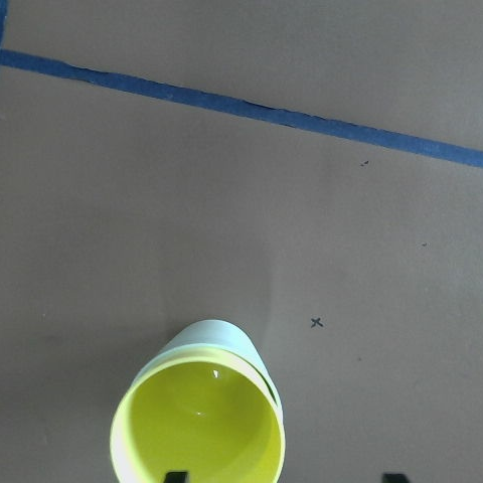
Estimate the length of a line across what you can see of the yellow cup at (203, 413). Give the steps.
Real size ≈ 7.9 cm
Endpoints: (116, 413), (282, 413)
Size in the image = 282 - 116 = 166 px
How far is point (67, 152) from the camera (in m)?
0.292
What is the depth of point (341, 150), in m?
0.291
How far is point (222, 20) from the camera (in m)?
0.284
